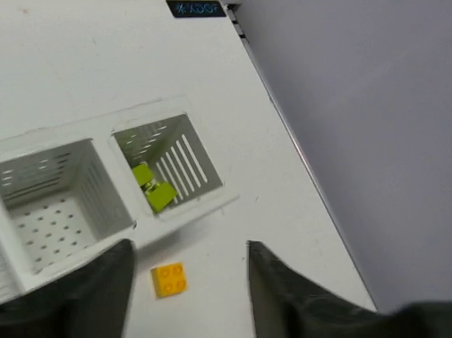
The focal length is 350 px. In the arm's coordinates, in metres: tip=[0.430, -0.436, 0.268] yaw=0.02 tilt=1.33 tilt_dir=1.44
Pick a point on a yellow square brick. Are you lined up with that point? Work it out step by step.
Yellow square brick: pixel (170, 282)
Spot straight below the gripper: (73, 308)
Error right in the picture ≈ 0.091 m
Error up in the picture ≈ 0.032 m
Picture right, in the arm's axes = (cos(yaw), sin(yaw)) = (cos(0.02), sin(0.02)) = (1.000, 0.020)
Picture up, in the arm's axes = (-sin(yaw), cos(yaw)) = (-0.020, 1.000)
Move = error right × picture right + error up × picture up = 0.091 × (1.000, 0.020) + 0.032 × (-0.020, 1.000) = (0.090, 0.034) m
Goal = tip + move = (0.430, -0.436) + (0.090, 0.034) = (0.520, -0.402) m
Length of the move = √(0.090² + 0.034²) = 0.096 m
Lined up (within 0.02 m)? 0.096 ≥ 0.02, so no
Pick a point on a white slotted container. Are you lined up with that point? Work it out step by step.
White slotted container: pixel (57, 194)
Spot straight below the gripper: (73, 308)
Error right in the picture ≈ -0.036 m
Error up in the picture ≈ 0.104 m
Picture right, in the arm's axes = (cos(yaw), sin(yaw)) = (cos(0.02), sin(0.02)) = (1.000, 0.020)
Picture up, in the arm's axes = (-sin(yaw), cos(yaw)) = (-0.020, 1.000)
Move = error right × picture right + error up × picture up = -0.036 × (1.000, 0.020) + 0.104 × (-0.020, 1.000) = (-0.038, 0.103) m
Goal = tip + move = (0.430, -0.436) + (-0.038, 0.103) = (0.392, -0.333) m
Length of the move = √((-0.038)² + 0.103²) = 0.110 m
Lined up (within 0.02 m)? 0.110 ≥ 0.02, so no
